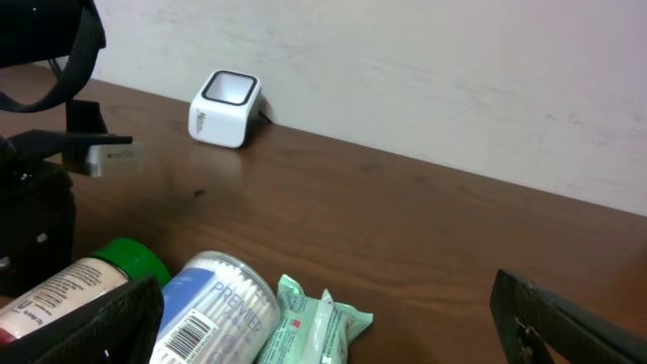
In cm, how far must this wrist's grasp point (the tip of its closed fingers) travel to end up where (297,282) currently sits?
20.1

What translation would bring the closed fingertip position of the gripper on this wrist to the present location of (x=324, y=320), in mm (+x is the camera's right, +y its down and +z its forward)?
(3, 69, 148)

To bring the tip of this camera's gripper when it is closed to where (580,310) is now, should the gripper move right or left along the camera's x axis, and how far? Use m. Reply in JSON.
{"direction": "right", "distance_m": 0.055}

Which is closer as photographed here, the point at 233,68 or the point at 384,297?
the point at 384,297

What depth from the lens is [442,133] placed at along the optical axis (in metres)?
0.59

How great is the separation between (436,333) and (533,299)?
0.822ft

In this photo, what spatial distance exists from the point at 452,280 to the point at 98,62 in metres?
0.73

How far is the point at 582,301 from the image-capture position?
1.205ft

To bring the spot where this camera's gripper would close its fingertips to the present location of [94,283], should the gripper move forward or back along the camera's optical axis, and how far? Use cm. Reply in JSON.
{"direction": "forward", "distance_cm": 11.6}

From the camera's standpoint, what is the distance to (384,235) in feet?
1.32

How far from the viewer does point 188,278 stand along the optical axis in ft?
0.67

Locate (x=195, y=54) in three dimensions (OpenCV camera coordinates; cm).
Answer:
(-22.9, -23.2, 59.8)

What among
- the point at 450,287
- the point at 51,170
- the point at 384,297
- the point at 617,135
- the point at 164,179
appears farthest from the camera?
the point at 617,135

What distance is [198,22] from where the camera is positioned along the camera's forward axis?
571 mm

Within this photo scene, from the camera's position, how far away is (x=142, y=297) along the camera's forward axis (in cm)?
8.5

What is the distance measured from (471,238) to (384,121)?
0.854 ft

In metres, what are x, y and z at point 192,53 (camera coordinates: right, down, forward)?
(-0.235, -0.234, 0.598)

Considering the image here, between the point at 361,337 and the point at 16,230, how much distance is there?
0.25 metres

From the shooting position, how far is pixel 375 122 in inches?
23.65

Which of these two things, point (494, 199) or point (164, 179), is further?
point (494, 199)

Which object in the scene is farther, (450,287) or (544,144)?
(544,144)

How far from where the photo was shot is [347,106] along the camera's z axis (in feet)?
1.96

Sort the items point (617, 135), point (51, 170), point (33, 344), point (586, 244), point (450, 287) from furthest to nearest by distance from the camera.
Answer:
1. point (617, 135)
2. point (586, 244)
3. point (450, 287)
4. point (51, 170)
5. point (33, 344)

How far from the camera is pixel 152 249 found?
315 mm

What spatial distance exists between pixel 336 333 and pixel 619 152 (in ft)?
1.99

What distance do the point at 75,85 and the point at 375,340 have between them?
0.29 metres

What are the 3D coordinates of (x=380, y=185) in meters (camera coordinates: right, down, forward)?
(0.092, 0.008, 0.506)
